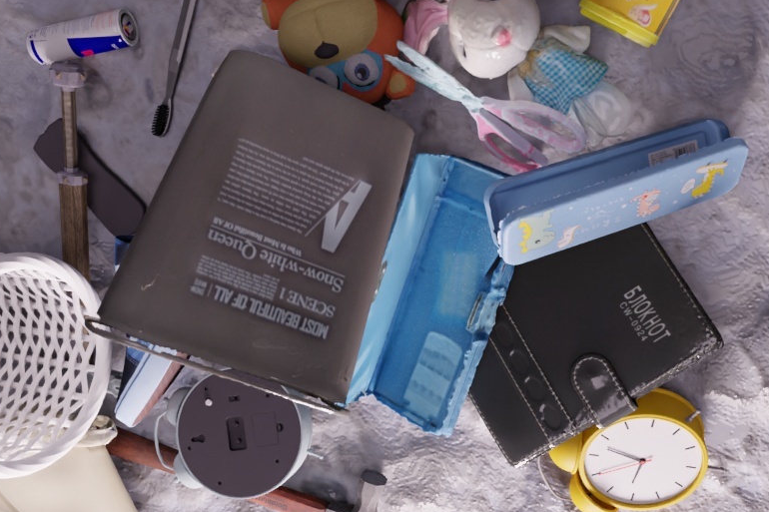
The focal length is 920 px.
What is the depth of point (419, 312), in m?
0.707
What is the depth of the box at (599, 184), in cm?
71.2
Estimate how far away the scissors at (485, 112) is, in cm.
71.1
